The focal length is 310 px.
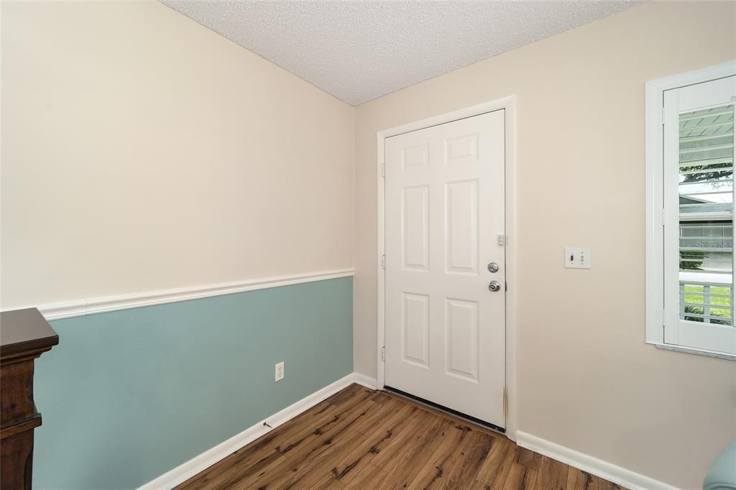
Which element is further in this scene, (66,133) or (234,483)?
(234,483)

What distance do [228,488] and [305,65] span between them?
2496 mm

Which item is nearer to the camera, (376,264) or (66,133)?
(66,133)

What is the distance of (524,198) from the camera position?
186cm

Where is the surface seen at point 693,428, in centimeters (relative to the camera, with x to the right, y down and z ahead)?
(151, 85, 142)

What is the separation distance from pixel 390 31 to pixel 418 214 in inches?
45.5

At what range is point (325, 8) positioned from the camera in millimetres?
1542

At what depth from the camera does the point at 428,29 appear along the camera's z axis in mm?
1694

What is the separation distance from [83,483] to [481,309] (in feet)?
7.09

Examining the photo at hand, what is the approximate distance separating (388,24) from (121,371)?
218cm

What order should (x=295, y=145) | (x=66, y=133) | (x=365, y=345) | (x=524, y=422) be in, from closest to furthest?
1. (x=66, y=133)
2. (x=524, y=422)
3. (x=295, y=145)
4. (x=365, y=345)

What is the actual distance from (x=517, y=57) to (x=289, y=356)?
2.43 meters

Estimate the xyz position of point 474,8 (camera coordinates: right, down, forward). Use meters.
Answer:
(0.54, -1.20, 1.55)

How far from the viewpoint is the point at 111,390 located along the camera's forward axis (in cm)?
137

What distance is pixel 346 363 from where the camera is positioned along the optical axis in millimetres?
2605

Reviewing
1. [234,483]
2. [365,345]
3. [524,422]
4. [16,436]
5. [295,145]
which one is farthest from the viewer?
[365,345]

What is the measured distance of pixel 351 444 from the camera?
186cm

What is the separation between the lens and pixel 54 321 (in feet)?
4.08

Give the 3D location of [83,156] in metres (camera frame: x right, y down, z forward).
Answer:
(-1.23, -0.38, 1.32)

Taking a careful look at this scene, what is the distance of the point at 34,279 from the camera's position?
1.21 metres

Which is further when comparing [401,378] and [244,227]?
[401,378]

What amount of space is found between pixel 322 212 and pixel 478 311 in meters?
1.34

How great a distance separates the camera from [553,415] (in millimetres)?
1769
